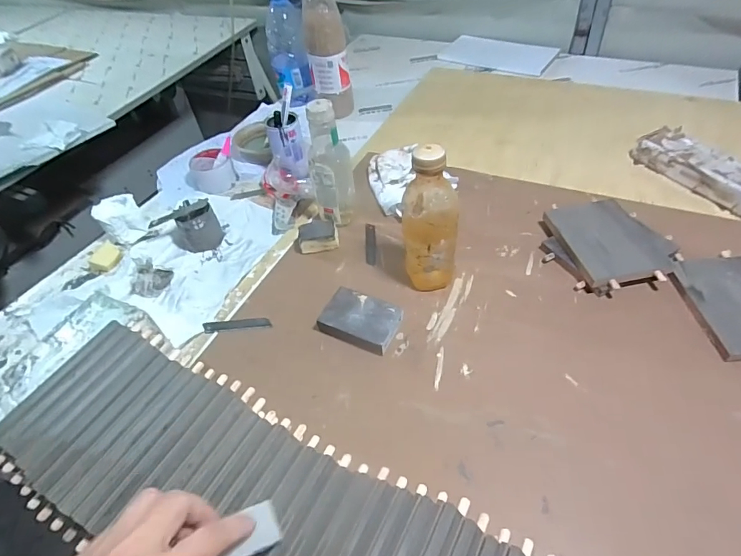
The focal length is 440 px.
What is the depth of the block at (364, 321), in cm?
59.3
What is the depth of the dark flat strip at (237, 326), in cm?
62.6
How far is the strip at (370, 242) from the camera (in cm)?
72.1
